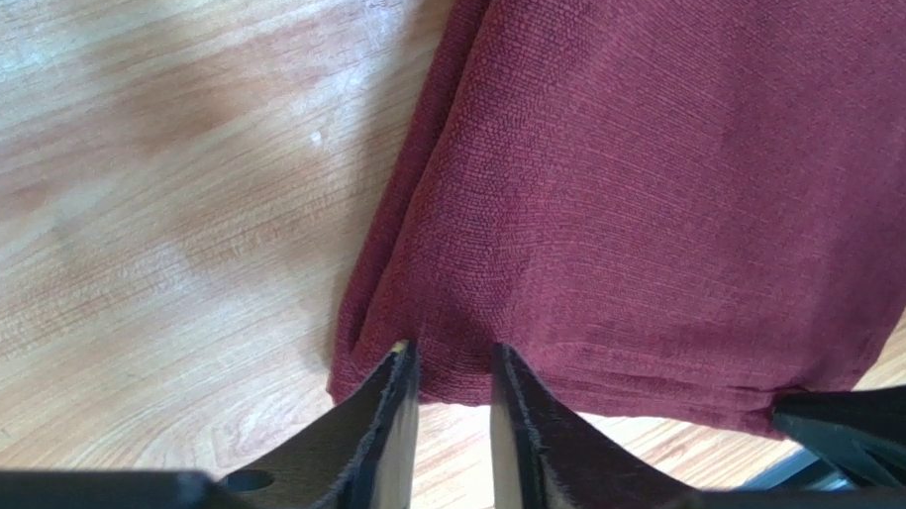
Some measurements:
**Question:** How far would my fingertips travel in a straight line to get to the cloth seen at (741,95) (centimeters)?
**Answer:** 11.4

